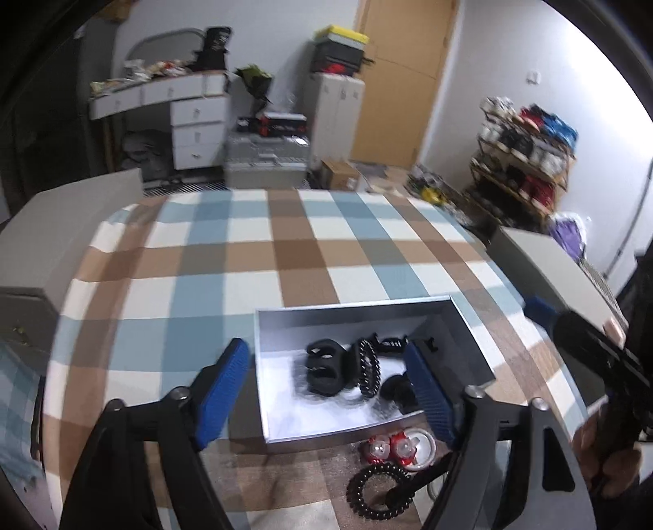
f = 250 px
In the depth comparison of the shallow silver-grey open box at (355,307) and point (119,189), the closer one is the shallow silver-grey open box at (355,307).
For point (493,218) versus point (417,468), closer to the camera is point (417,468).
From the lens, point (147,232) is about 312 mm away.
Along the camera's viewing axis, point (298,259) is 327 mm out.
Measured from the camera, point (372,307) is 206 mm away.
Point (315,451) lies at roughly 164 mm from the camera.
The distance from the shallow silver-grey open box at (355,307) to point (298,259) is 148 mm.
